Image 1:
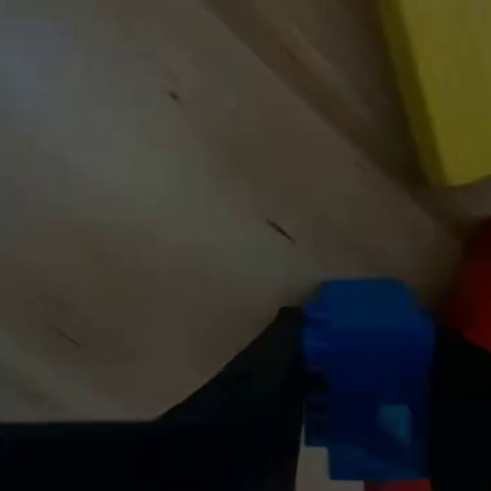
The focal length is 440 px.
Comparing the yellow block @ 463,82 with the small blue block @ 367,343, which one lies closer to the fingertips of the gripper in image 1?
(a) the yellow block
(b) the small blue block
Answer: b
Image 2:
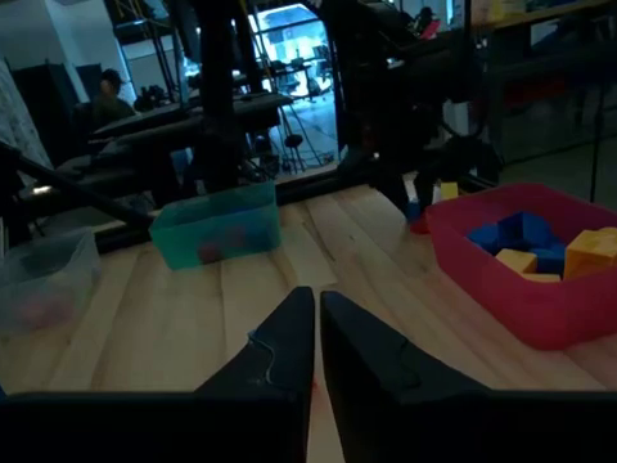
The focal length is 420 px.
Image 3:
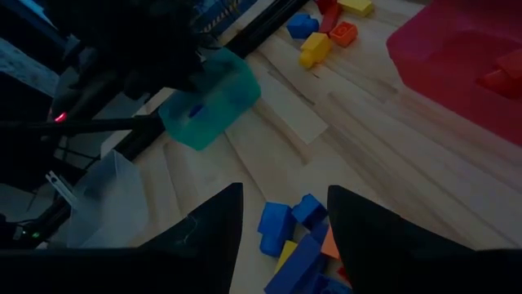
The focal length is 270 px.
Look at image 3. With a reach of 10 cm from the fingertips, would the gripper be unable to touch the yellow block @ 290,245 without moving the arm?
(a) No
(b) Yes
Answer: b
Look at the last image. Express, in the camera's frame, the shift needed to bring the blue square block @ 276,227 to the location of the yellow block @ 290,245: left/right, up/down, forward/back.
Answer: Right: 1.6 cm, down: 1.9 cm, back: 0.5 cm
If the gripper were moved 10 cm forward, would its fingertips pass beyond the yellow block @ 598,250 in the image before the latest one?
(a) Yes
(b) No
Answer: b
